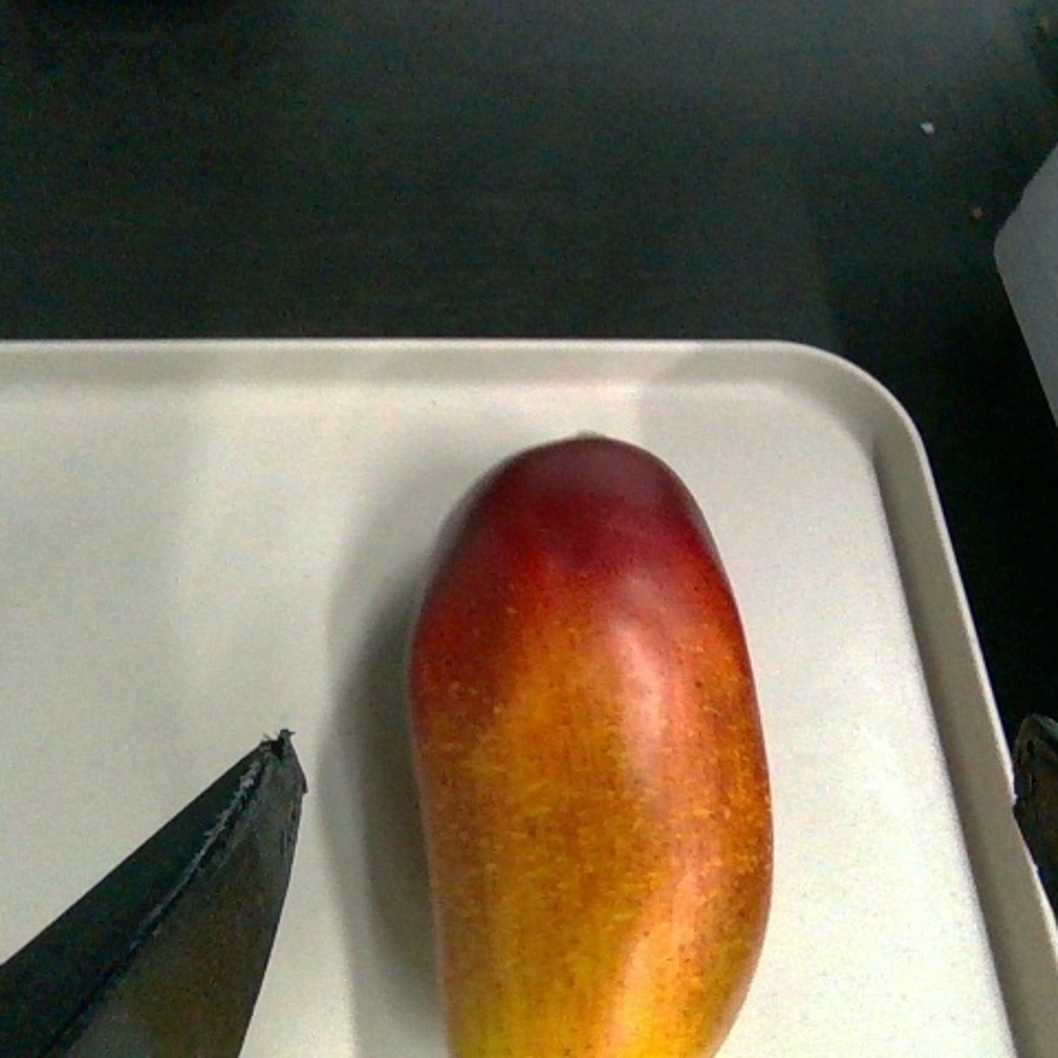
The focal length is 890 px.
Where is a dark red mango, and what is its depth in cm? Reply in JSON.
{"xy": [591, 752], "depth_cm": 12.8}
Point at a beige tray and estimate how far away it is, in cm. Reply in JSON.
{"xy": [71, 571], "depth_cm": 19.6}
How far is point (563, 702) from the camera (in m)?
0.131
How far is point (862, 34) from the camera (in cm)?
31.4
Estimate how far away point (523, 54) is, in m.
0.294
